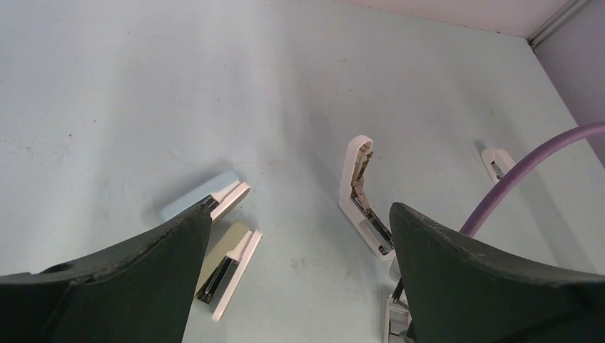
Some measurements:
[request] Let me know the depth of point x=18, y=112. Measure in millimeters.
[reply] I'd estimate 365 millimeters.
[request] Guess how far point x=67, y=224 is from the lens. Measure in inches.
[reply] Approximately 12.9 inches.
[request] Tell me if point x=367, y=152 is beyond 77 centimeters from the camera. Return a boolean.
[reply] false
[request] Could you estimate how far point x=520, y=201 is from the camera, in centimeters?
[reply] That's 54.2 centimeters.
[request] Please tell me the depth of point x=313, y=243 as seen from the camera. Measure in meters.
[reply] Maybe 0.399 meters.
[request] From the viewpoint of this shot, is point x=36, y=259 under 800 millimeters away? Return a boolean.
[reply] true
